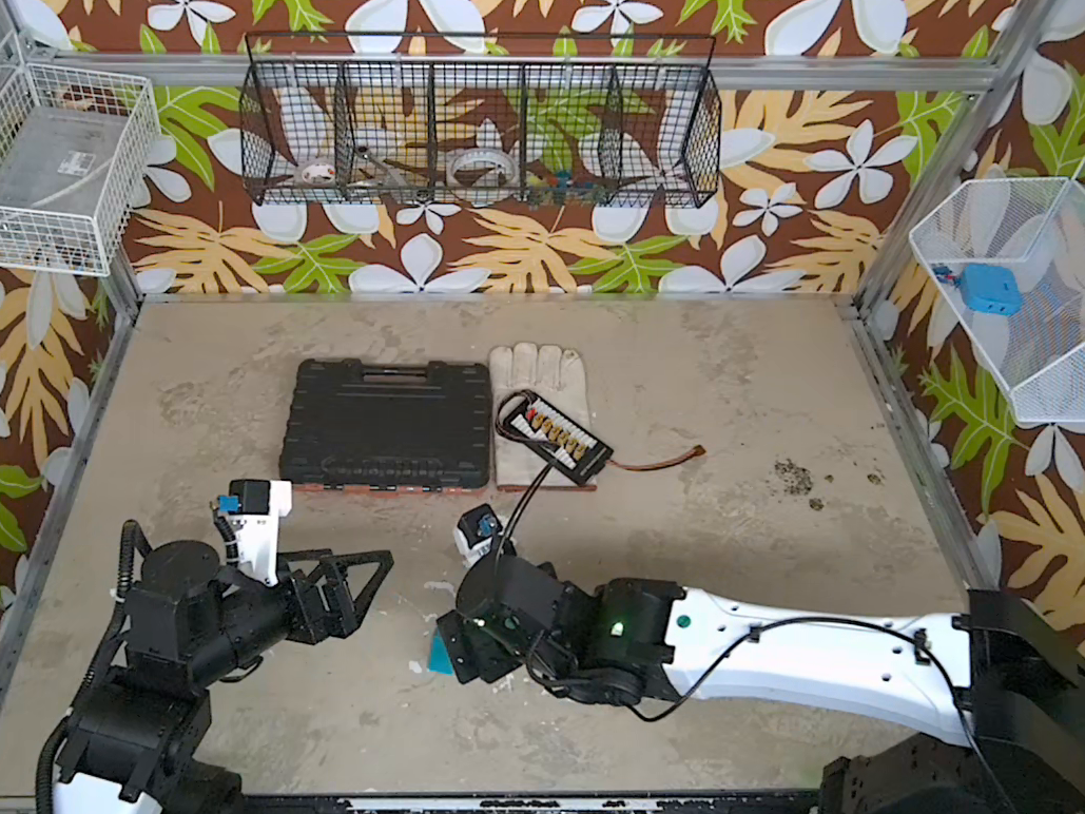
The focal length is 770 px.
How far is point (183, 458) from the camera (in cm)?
104.4
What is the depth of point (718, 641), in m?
0.517
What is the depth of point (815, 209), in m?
1.136
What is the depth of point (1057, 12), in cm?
87.5
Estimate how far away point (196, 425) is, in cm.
107.9
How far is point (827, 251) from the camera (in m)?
1.199
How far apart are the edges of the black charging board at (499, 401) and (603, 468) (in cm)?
16.7
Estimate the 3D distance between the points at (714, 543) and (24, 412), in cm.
88.9
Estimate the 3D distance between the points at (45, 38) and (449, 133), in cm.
50.1
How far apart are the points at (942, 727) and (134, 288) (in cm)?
118.0
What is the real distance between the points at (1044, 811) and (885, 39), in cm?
84.2
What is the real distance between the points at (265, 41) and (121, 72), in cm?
17.3
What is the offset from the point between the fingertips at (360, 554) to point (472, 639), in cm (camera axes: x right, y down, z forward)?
10.7, 6.3, -5.5
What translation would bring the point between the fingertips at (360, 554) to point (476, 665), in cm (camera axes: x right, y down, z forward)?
11.0, 8.7, -5.5
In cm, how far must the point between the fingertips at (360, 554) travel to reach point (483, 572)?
17.4
